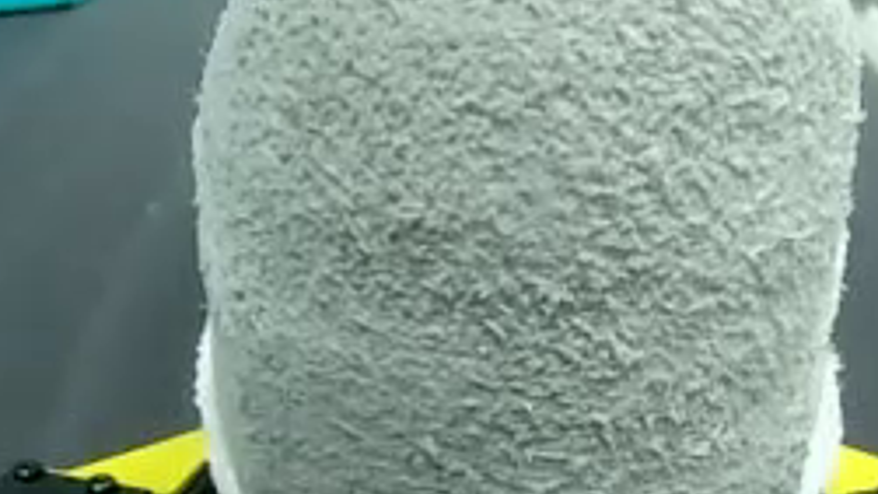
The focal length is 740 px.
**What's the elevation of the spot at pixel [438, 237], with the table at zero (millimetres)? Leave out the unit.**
89

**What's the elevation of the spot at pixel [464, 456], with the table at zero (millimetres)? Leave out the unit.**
71

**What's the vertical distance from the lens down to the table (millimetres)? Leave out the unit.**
125

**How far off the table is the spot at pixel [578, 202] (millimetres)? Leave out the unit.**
92

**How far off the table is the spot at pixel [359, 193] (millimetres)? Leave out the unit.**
91

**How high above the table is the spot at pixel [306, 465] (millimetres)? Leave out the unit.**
67

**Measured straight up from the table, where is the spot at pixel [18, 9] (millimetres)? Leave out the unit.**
0

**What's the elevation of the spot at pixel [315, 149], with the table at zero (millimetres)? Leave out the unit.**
93

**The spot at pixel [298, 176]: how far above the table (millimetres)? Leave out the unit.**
91

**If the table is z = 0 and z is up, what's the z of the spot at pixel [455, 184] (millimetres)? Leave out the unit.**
93

